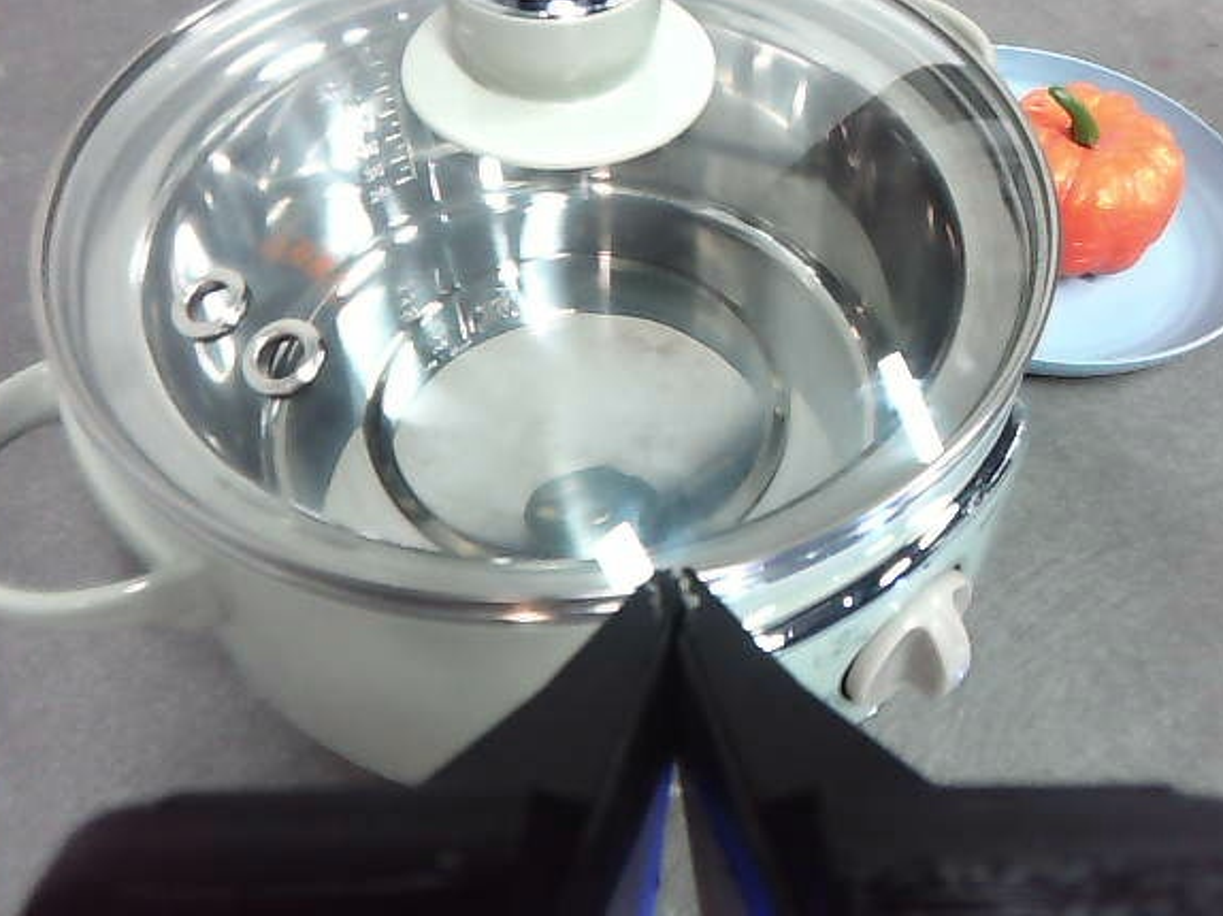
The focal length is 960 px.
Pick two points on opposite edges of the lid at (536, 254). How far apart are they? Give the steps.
True size ~ 23.5 cm
Edge pixels: (44, 328), (1043, 179)
Size in pixels = sqrt((1043 - 44)**2 + (328 - 179)**2) = 1010 px
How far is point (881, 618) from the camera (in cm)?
20.7
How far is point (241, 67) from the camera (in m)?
0.271
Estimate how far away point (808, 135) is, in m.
0.302
